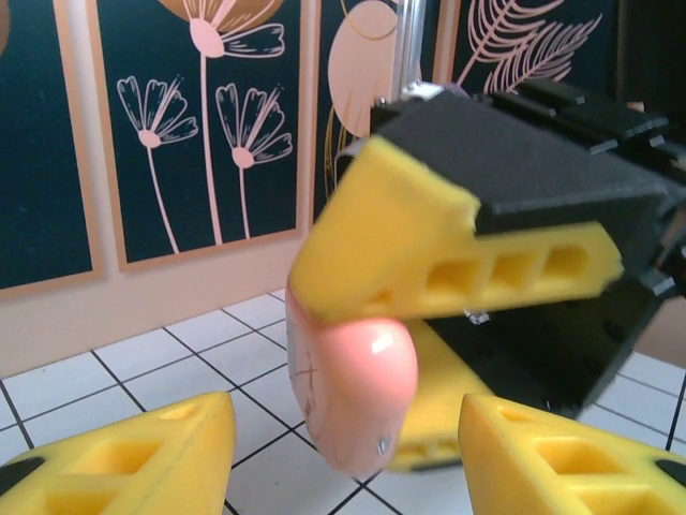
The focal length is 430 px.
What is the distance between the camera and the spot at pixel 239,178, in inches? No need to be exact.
27
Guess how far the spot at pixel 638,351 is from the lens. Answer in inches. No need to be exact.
27
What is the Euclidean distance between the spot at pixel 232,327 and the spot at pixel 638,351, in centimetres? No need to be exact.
67
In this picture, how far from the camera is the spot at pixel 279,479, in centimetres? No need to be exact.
39
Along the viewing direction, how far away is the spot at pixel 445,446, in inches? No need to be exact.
5
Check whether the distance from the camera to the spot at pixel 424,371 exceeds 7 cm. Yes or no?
Yes
